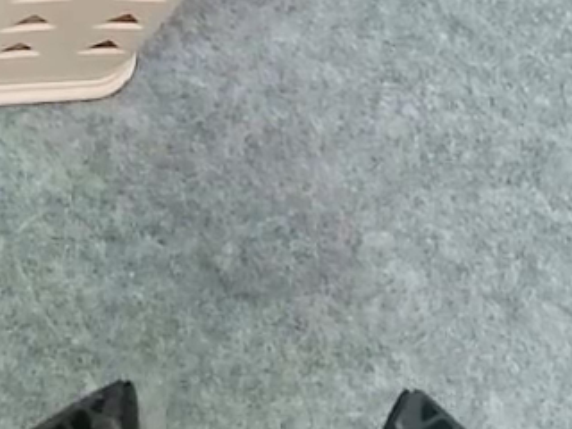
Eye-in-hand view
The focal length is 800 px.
[request] Which one is farther, camera-wise: the point at x=504, y=229 or the point at x=65, y=0? Tell me briefly.
[reply] Probably the point at x=504, y=229.
[request] The point at x=142, y=127: more than 50 centimeters from the lens or not? Yes or no?
[reply] No
[request] Assess if the point at x=77, y=258 is at a larger distance from the camera than the point at x=531, y=185. Yes or no?
[reply] No
[request] Now determine: the point at x=471, y=408 or the point at x=6, y=83, which is farther from the camera? Tell me briefly.
[reply] the point at x=471, y=408
